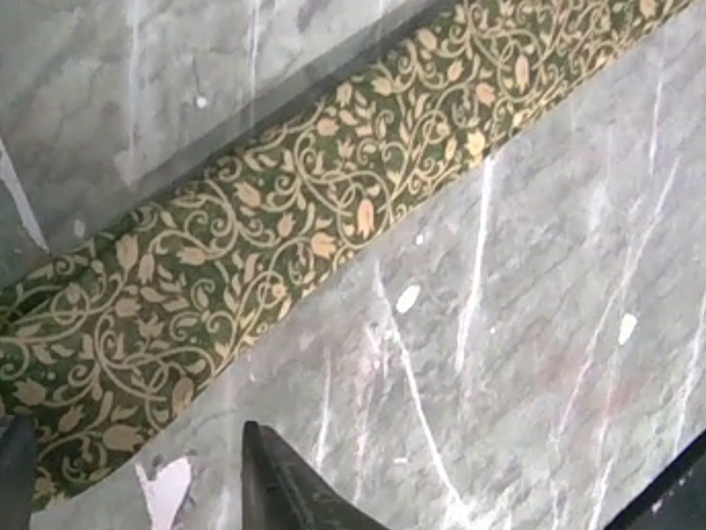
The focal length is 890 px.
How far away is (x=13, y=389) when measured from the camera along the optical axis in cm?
14.0

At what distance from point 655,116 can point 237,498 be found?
0.18 metres

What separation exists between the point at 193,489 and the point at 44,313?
0.237ft

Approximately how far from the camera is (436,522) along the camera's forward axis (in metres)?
0.27

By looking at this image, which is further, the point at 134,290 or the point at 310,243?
the point at 310,243

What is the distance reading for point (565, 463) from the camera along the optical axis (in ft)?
1.00

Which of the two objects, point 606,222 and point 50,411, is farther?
point 606,222

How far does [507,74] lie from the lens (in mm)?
223

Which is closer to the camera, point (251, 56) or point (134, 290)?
point (134, 290)

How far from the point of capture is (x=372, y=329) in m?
0.23

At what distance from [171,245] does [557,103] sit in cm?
12.1

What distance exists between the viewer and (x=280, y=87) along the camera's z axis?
0.636 ft

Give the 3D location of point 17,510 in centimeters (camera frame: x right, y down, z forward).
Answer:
(-4.7, 3.5, 11.7)

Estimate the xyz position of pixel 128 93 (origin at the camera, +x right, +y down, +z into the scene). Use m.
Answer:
(-0.043, -0.033, 0.169)

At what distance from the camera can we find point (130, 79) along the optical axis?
16.8 cm

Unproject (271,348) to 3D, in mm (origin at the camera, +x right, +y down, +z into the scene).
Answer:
(-19, 20, 207)

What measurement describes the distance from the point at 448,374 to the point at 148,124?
119mm

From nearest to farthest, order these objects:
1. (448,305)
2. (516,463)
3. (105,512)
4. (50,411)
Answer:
1. (50,411)
2. (105,512)
3. (448,305)
4. (516,463)

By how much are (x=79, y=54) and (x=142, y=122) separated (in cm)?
1.9

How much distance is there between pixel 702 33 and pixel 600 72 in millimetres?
51

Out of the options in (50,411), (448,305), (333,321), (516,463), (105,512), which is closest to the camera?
(50,411)

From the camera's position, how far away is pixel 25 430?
12.6cm

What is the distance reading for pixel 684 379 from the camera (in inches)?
13.65
